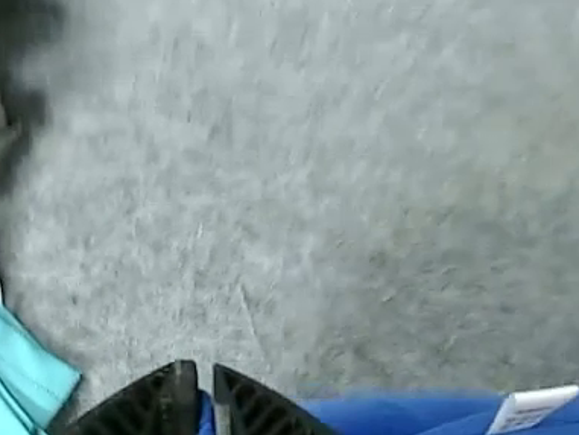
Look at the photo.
Q1. How far apart are the spot at pixel (x=301, y=415) and the spot at pixel (x=5, y=198) in real space, point to point?
A1. 202mm.

Q2. The spot at pixel (x=96, y=96) is how far from the camera?
A2. 280mm.

Q3. Which is at a greater distance from the camera, the spot at pixel (x=301, y=415) or the spot at pixel (x=169, y=230)?
A3. The spot at pixel (x=169, y=230).

Q4. Guess how far the spot at pixel (x=322, y=376) is from the lens.
A4. 285mm.

Q5. What's the camera's distance to the spot at pixel (x=5, y=198)?
A5. 272mm.

Q6. What's the depth to the spot at pixel (x=287, y=216)?
A6. 287mm.

Q7. Range to the spot at pixel (x=0, y=34)?
A7. 276mm.

